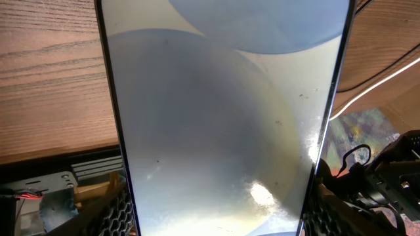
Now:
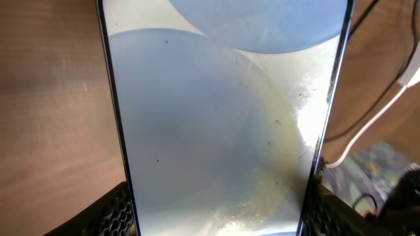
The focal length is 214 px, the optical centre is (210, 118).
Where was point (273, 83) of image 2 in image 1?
moved
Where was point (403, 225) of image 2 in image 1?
[400, 176]
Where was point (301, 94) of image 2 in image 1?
moved
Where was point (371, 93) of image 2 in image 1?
[398, 46]
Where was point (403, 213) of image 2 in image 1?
[401, 164]
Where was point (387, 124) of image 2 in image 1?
[390, 90]
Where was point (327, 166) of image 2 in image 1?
hidden
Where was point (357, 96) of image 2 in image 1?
[384, 46]
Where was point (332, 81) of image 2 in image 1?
moved
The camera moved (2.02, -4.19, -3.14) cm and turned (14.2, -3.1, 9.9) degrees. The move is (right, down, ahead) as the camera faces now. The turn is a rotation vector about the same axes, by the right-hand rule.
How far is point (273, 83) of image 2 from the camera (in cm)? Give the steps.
Match in image 1: it moved, so can't triangulate
Depth: about 7.3 cm
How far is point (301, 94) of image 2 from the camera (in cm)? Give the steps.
Match in image 1: it moved, so can't triangulate
Depth: about 7.5 cm
